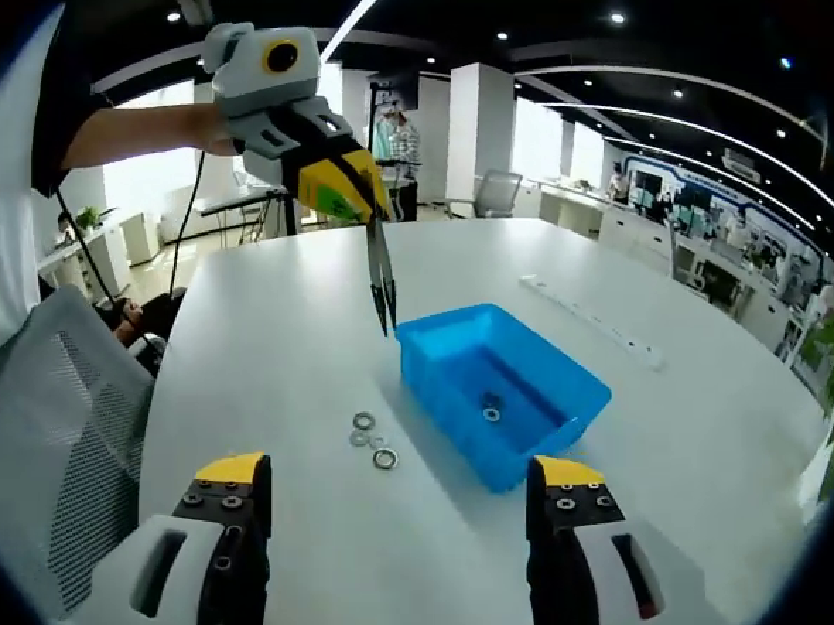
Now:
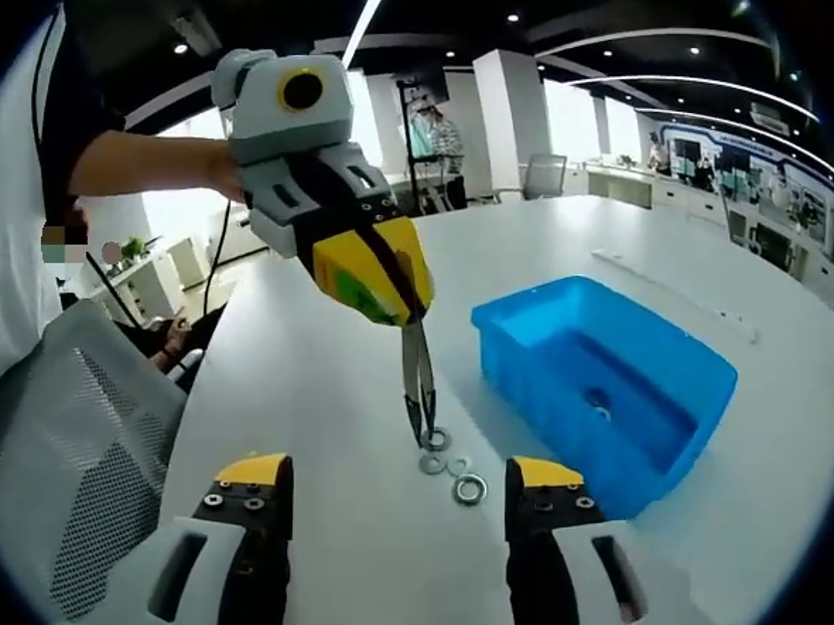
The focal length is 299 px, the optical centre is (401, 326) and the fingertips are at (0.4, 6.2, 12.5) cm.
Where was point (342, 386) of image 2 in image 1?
[291, 379]
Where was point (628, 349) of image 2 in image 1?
[524, 367]
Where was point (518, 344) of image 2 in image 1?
[427, 356]
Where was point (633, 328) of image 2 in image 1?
[529, 350]
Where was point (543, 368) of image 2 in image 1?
[449, 375]
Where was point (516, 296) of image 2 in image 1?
[433, 317]
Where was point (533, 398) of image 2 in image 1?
[437, 397]
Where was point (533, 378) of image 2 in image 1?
[439, 382]
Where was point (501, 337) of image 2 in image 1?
[415, 349]
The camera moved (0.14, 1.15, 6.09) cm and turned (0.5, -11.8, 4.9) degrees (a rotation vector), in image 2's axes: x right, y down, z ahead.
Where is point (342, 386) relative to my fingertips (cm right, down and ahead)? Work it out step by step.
Match in image 1: (291, 379)
Lens distortion: too large to triangulate
Estimated depth ≈ 23.5 cm
Right of the camera ≈ -4.8 cm
Down from the camera ≈ 4.9 cm
From the fingertips = (right, down, depth) − fingertips = (-4.8, 4.9, 23.5) − (0.4, 6.2, 12.5) = (-5.2, -1.3, 11.0) cm
Between the fingers? no
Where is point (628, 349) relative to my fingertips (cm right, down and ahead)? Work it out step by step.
Match in image 1: (524, 367)
Lens distortion: too large to triangulate
Estimated depth ≈ 18.6 cm
Right of the camera ≈ 17.9 cm
Down from the camera ≈ 1.9 cm
From the fingertips = (right, down, depth) − fingertips = (17.9, 1.9, 18.6) − (0.4, 6.2, 12.5) = (17.5, -4.3, 6.1) cm
Between the fingers? no
